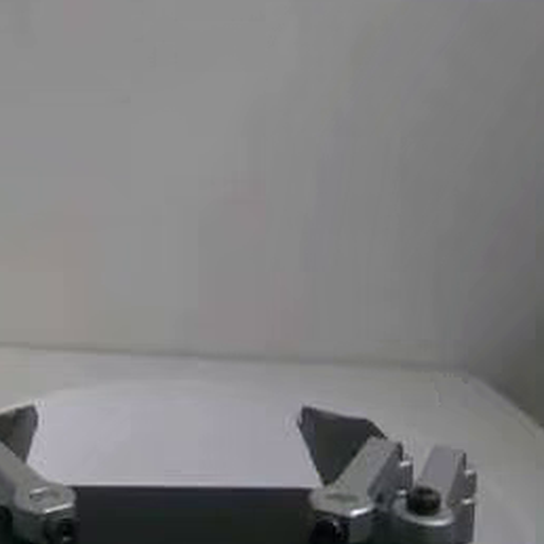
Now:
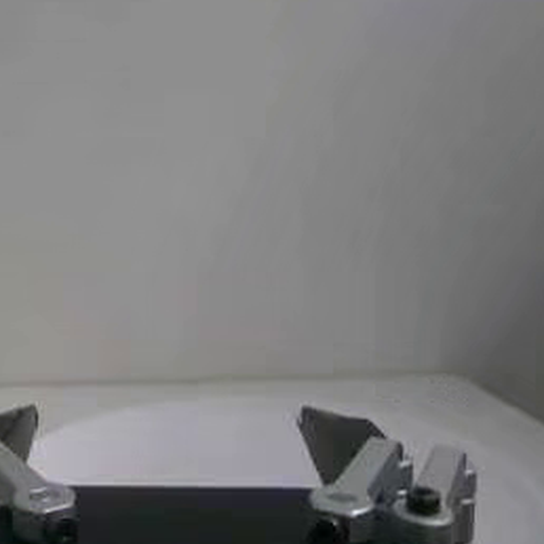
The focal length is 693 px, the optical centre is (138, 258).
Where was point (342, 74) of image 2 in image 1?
[373, 39]
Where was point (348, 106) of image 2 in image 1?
[377, 74]
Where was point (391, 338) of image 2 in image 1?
[402, 328]
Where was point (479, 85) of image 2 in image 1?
[527, 59]
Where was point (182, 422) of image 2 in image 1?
[155, 405]
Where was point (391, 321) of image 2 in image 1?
[404, 310]
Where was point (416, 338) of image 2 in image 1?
[430, 330]
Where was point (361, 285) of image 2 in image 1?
[375, 270]
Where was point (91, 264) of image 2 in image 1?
[89, 227]
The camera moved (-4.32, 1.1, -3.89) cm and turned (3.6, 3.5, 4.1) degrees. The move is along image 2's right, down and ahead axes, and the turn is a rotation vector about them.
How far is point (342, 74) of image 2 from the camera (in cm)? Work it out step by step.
In image 1: (373, 39)
Lens distortion: small
Without the rotation = (373, 39) rotated by (-3.6, -3.5, -4.1) degrees = (309, 75)
Shift in x = 309 - 342 = -33 px
Pixels from centre = 309 - 138 = 171 px
Depth = (focal length * move right - pixels from centre * move ahead) / shift = (693 * (-4.32) - 171 * (-3.89)) / (-33) = (-2993.76 - (-665.19)) / (-33) = -2328.57 / (-33) = 70.6 cm
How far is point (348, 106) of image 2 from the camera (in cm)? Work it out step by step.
In image 1: (377, 74)
Lens distortion: small
Without the rotation = (377, 74) rotated by (-3.6, -3.5, -4.1) degrees = (316, 108)
Shift in x = 316 - 348 = -32 px
Pixels from centre = 316 - 138 = 178 px
Depth = (focal length * move right - pixels from centre * move ahead) / shift = (693 * (-4.32) - 178 * (-3.89)) / (-32) = (-2993.76 - (-692.42)) / (-32) = -2301.34 / (-32) = 71.9 cm
